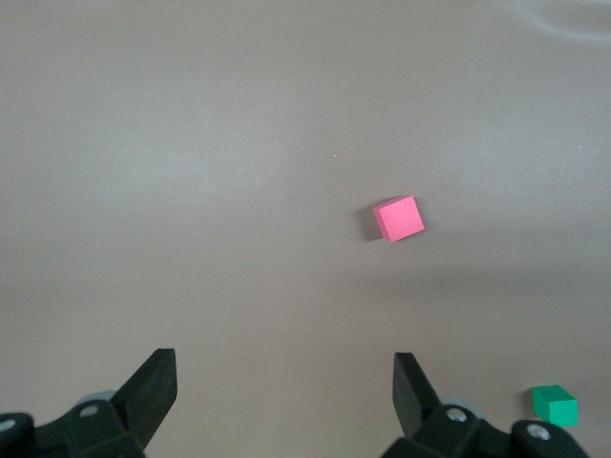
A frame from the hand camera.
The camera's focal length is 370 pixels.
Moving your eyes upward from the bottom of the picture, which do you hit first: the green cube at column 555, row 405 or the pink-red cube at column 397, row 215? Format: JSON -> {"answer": "the green cube"}
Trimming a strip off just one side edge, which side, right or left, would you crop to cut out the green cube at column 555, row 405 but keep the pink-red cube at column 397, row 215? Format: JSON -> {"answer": "right"}
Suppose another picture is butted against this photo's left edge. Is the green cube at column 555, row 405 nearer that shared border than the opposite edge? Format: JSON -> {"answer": "no"}
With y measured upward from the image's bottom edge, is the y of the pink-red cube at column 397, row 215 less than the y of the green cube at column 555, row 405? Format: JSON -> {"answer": "no"}
